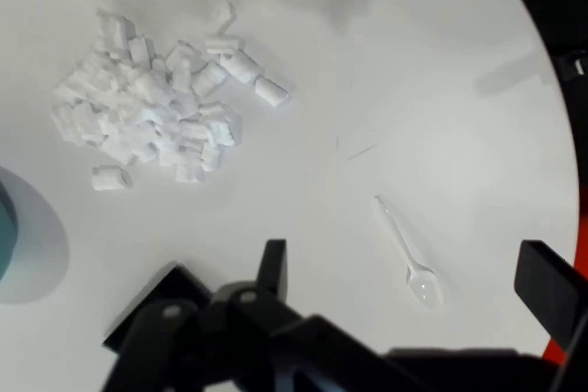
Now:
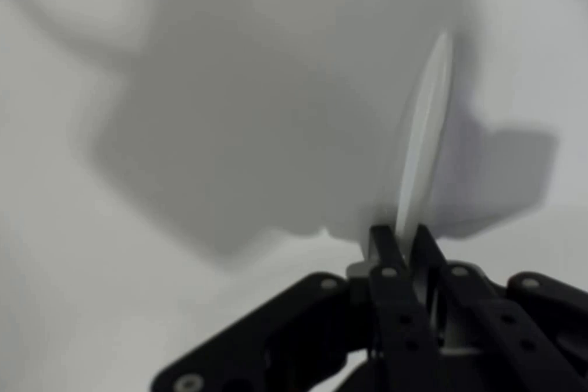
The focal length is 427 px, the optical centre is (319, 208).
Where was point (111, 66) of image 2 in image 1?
[292, 249]
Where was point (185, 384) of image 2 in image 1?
on the gripper
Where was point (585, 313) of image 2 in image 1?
on the gripper
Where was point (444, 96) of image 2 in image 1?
[401, 219]
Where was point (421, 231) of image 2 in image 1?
on the gripper
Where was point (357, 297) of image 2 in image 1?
on the gripper
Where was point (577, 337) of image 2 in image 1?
on the gripper
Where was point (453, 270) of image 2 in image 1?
on the gripper
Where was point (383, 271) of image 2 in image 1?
on the gripper
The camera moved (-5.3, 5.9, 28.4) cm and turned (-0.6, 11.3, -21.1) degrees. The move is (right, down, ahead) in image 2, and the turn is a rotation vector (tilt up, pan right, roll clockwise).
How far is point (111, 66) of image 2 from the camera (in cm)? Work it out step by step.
Same point in image 1: (292, 249)
Lens distortion: small
Corrected for the turn = (292, 249) rotated by (0.6, -11.3, 21.1) degrees = (194, 217)
Parallax in y = 217 - 66 = 151 px
Pixels from centre = 217 - 208 = 9 px
Depth = (focal length · move down - pixels from centre · move ahead) / parallax = (427 · 5.9 - 9 · 28.4) / 151 = (2519.3 - 255.6) / 151 = 2263.7 / 151 = 15.0 cm
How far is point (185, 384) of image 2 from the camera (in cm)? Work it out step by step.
Same point in image 1: it moves with the camera, so can't triangulate
Depth by eye ≈ 8.4 cm
